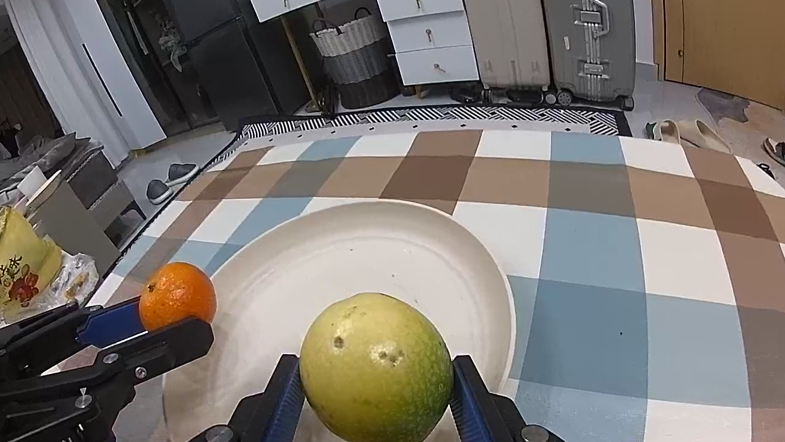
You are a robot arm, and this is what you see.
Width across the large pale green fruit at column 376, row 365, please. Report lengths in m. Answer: approx. 0.048 m
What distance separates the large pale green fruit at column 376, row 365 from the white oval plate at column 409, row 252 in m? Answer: approx. 0.135 m
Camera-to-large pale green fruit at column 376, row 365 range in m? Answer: approx. 0.099 m
